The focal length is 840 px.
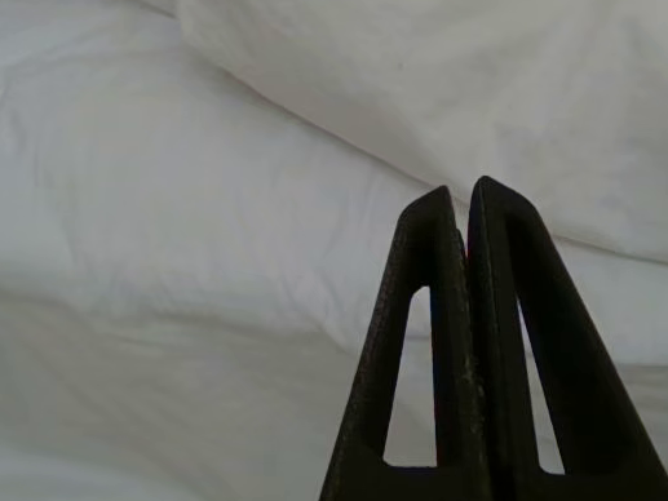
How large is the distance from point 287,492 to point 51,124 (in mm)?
272

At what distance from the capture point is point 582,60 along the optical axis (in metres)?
0.424

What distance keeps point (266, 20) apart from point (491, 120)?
0.418ft

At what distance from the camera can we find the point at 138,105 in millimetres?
528

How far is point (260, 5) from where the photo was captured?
0.442 m

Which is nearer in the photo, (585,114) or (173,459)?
(585,114)

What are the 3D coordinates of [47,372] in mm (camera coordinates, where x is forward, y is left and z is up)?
(537, 177, -76)

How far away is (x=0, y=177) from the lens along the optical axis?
20.04 inches

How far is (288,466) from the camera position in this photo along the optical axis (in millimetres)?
530

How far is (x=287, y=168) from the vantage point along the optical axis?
0.485 meters

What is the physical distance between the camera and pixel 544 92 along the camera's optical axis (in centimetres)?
42.9

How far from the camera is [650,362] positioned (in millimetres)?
420

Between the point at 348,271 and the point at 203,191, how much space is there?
97mm

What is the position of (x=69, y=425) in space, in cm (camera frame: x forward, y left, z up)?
(57.8, 17.6, -11.7)

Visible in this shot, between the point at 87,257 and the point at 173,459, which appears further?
the point at 173,459

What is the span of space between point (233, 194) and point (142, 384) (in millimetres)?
128

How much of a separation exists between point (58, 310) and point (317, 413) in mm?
159

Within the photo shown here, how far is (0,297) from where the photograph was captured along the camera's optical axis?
503 mm

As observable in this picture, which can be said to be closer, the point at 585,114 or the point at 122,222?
the point at 585,114

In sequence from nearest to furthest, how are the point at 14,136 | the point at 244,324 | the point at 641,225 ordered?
the point at 641,225 < the point at 244,324 < the point at 14,136

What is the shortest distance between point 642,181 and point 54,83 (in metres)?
0.364

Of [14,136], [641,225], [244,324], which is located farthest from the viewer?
[14,136]

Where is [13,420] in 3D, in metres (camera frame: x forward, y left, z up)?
(0.598, 0.220, -0.117)
